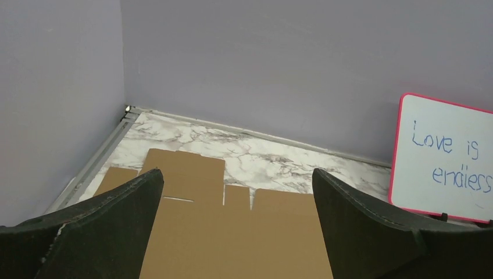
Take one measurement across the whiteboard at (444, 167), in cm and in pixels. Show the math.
Actual span ≈ 29.0 cm
Edge pixels: (439, 214), (453, 103)
Span in pixels = √((453 − 439)² + (214 − 103)²) = 112 px
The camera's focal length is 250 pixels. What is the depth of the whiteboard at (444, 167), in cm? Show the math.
Distance from the camera = focal length × actual span ÷ span in pixels = 250 × 29.0 ÷ 112 = 64.7 cm
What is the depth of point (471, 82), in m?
0.665
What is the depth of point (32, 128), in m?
0.377
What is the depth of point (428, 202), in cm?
63.3
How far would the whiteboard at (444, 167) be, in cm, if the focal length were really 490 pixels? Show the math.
Distance from the camera = focal length × actual span ÷ span in pixels = 490 × 29.0 ÷ 112 = 126.9 cm
